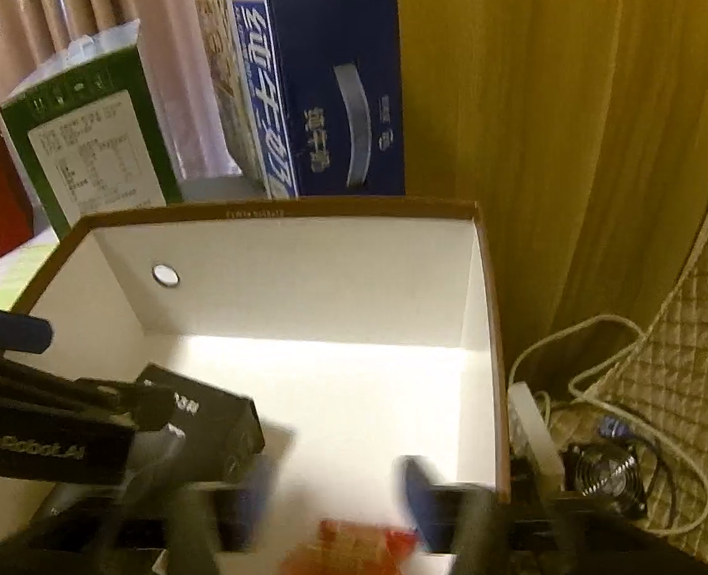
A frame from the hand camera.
Could you estimate how far the point at (691, 116) is from the camera?
Answer:
16.9 inches.
Are the camera and the point at (532, 338) separated by more than 60 inches?
Answer:
No.
State how much farther from the camera the point at (591, 488) is than the point at (347, 201).
Answer:
10.3 inches.
What depth would a depth sensor at the camera report for the point at (545, 33)?
Answer:
15.7 inches.
I'd like the distance from the camera to the point at (642, 338).
Answer:
22.3 inches.
Given 8 inches, is the point at (6, 304) nearer the camera than that?
Answer:
No.
